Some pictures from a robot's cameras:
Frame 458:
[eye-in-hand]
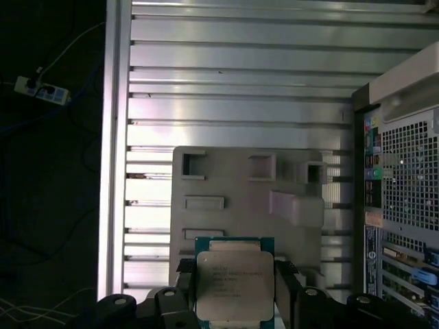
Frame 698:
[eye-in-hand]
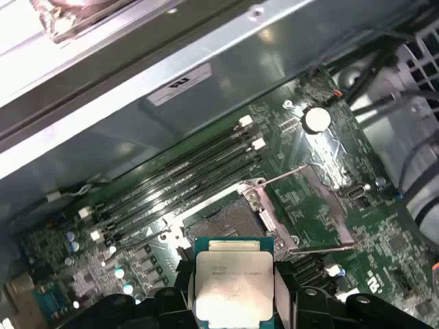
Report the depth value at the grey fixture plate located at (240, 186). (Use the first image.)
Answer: ~39.2 cm
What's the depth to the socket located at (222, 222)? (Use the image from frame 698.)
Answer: ~22.8 cm
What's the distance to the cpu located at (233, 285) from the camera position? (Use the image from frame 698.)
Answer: ~14.3 cm
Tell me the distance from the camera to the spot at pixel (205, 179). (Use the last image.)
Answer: ~23.0 cm
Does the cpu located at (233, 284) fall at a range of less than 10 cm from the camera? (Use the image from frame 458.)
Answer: nope
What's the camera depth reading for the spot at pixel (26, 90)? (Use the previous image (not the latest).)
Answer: ~118.7 cm
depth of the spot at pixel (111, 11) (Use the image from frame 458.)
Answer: ~40.2 cm
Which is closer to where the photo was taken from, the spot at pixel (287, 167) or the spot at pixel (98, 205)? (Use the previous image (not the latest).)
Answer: the spot at pixel (287, 167)
